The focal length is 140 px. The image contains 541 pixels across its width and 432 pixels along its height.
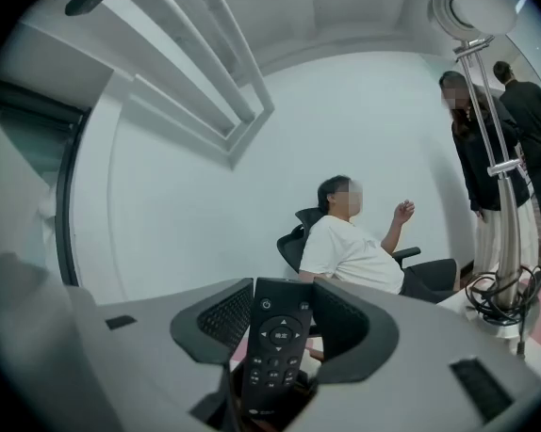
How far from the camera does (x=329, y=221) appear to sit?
62.5 centimetres

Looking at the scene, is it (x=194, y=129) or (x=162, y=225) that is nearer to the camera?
(x=162, y=225)

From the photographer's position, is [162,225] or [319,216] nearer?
[162,225]

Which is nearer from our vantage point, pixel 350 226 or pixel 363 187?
pixel 350 226

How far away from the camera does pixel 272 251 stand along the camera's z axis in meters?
1.099

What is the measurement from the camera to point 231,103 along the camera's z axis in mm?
920

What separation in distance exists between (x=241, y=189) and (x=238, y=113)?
2.196 feet

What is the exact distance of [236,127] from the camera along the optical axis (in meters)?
1.217

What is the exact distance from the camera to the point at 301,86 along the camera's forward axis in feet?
3.377

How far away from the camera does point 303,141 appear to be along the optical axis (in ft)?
3.357

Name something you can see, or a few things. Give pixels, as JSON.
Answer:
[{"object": "black remote control", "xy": [277, 352]}]

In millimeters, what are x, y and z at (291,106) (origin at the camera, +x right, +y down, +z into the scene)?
(173, -966, 1055)

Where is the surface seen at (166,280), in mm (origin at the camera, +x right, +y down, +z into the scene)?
(-396, 243, 458)

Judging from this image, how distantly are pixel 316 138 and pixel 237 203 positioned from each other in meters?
0.828

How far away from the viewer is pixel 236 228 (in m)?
1.053

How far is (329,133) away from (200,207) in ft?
3.487

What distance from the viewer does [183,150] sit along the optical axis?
0.721m

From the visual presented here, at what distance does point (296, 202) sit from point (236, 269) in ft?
2.067
